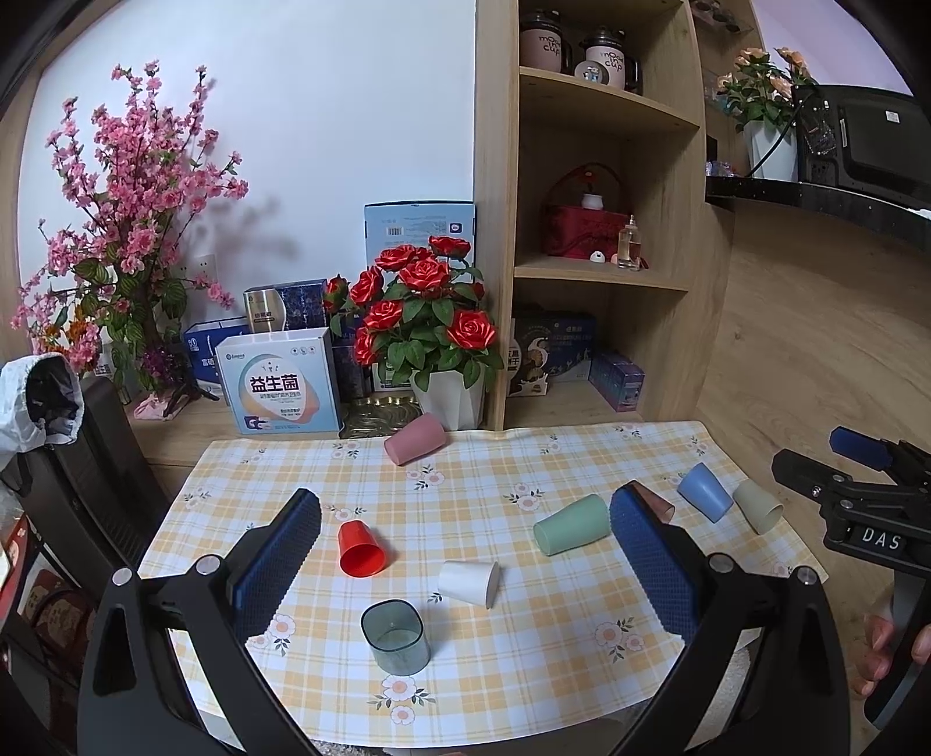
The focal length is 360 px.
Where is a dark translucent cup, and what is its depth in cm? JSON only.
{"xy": [396, 637], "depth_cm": 35.9}
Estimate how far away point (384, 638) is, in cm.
35.6
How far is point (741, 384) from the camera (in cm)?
63.6
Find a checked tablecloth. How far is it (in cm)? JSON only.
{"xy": [524, 669], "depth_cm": 32.1}
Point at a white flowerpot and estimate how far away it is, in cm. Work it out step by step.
Pixel: (451, 402)
Endpoints: (419, 403), (482, 398)
Span in the image = √((482 − 419)² + (403 − 398)²) = 63 px
Real span ≈ 13.1 cm
Depth = focal length × real span ÷ span in the image = 360 × 13.1 ÷ 63 = 74.9 cm
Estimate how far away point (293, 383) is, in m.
0.735
